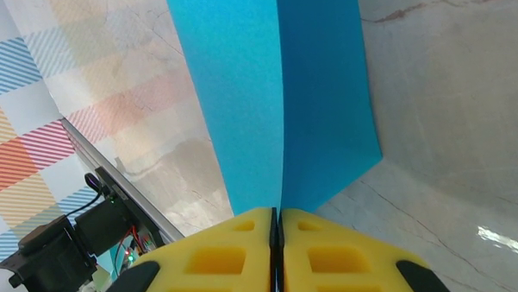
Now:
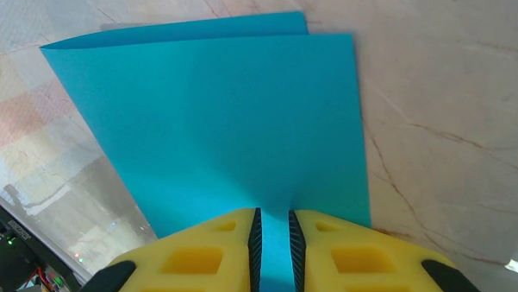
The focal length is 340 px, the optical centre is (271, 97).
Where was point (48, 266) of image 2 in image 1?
[141, 224]
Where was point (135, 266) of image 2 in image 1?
on the gripper
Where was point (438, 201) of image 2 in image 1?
out of view
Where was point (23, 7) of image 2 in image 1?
out of view
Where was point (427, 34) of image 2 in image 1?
out of view
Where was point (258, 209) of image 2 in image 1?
on the gripper
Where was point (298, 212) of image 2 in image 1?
on the gripper
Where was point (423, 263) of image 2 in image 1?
on the gripper
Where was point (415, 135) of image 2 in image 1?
out of view
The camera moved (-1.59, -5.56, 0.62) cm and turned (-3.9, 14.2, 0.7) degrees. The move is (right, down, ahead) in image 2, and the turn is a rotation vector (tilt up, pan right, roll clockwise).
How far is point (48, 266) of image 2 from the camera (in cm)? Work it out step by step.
Same point in image 1: (141, 224)
Lens distortion: small
Corrected for the turn = (141, 224) rotated by (3.9, -14.2, -0.7) degrees = (39, 216)
Disparity in y = 216 - 266 = -50 px
Pixels from centre = 216 - 97 = 119 px
Depth = (focal length * move down - pixels from centre * move ahead) / disparity = (340 * (-5.56) - 119 * 0.62) / (-50) = (-1890.4 - 73.78) / (-50) = -1964.18 / (-50) = 39.3 cm
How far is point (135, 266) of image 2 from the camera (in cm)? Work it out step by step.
Same point in image 1: it moves with the camera, so can't triangulate
Depth by eye: about 6.1 cm
